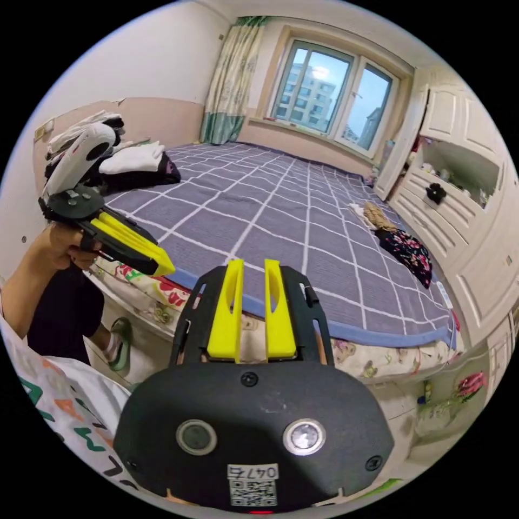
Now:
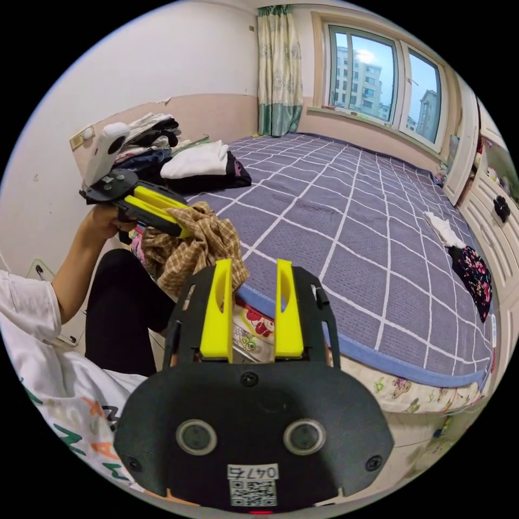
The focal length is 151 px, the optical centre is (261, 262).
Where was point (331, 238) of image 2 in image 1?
[247, 221]
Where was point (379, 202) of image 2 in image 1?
[302, 196]
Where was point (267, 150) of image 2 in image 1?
[203, 155]
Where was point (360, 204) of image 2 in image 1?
[282, 197]
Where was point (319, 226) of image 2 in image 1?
[237, 213]
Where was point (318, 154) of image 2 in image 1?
[251, 160]
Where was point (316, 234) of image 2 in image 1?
[233, 219]
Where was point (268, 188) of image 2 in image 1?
[195, 185]
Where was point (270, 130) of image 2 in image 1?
[211, 138]
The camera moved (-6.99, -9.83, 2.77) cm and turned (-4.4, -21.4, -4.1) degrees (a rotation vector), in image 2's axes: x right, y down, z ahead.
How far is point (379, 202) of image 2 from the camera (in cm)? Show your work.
Match in image 1: (302, 196)
Lens distortion: too large to triangulate
Depth by eye: about 60.7 cm
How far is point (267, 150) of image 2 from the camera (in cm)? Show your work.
Match in image 1: (203, 155)
Lens distortion: too large to triangulate
Depth by eye: about 107.5 cm
